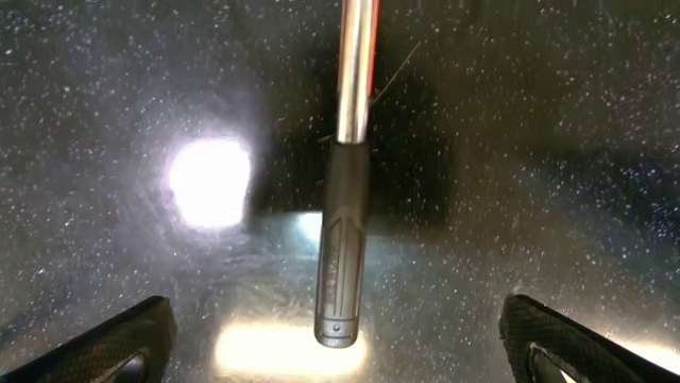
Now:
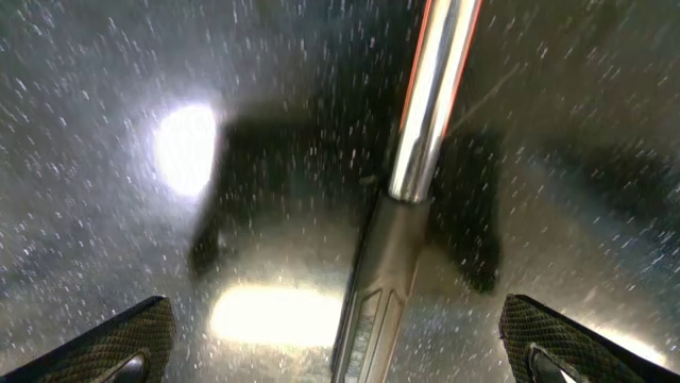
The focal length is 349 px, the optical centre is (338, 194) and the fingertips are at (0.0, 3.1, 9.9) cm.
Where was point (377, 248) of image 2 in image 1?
[334, 184]
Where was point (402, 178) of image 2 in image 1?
[344, 126]
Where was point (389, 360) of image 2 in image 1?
[358, 287]
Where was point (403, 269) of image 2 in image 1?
[356, 202]
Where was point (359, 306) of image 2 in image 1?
[327, 237]
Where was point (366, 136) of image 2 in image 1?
[318, 105]
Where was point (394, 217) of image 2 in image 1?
[342, 157]
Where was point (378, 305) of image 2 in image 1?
[340, 233]
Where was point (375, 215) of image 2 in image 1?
[330, 161]
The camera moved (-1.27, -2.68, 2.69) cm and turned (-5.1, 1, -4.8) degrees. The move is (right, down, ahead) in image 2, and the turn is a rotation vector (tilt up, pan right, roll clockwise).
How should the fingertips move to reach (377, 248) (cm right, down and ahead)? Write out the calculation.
Match in image 1: (334, 184)
Lens distortion: small
With the camera's turn undone = (334, 184) rotated by (5.1, -1, 4.8) degrees = (330, 152)
Shift in y = 152 − 248 = -96 px
Pixels from centre = 152 − 194 = -42 px
Depth = (focal length × move down − pixels from centre × move ahead) / shift = (349 × (-2.68) − (-42) × 2.69) / (-96) = (-935.32 − (-112.98)) / (-96) = -822.34 / (-96) = 8.6 cm
Right of the camera = (x − centre x) × depth / focal length = (377 − 338) × 8.6 / 349 = 1.0 cm
Down from the camera = (y − centre y) × depth / focal length = (248 − 194) × 8.6 / 349 = 1.3 cm
From the fingertips = (right, down, depth) − fingertips = (1.0, 1.3, 8.6) − (0.0, 3.1, 9.9) = (1.0, -1.8, -1.3) cm
Between the fingers? no
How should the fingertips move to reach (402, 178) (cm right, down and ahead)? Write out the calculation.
Match in image 1: (344, 126)
Lens distortion: small
With the camera's turn undone = (344, 126) rotated by (5.1, -1, 4.8) degrees = (345, 94)
Shift in y = 94 − 178 = -84 px
Pixels from centre = 94 − 194 = -100 px
Depth = (focal length × move down − pixels from centre × move ahead) / shift = (349 × (-2.68) − (-100) × 2.69) / (-84) = (-935.32 − (-269)) / (-84) = -666.32 / (-84) = 7.9 cm
Right of the camera = (x − centre x) × depth / focal length = (402 − 338) × 7.9 / 349 = 1.4 cm
Down from the camera = (y − centre y) × depth / focal length = (178 − 194) × 7.9 / 349 = -0.4 cm
From the fingertips = (right, down, depth) − fingertips = (1.4, -0.4, 7.9) − (0.0, 3.1, 9.9) = (1.4, -3.5, -2.0) cm
Between the fingers? no
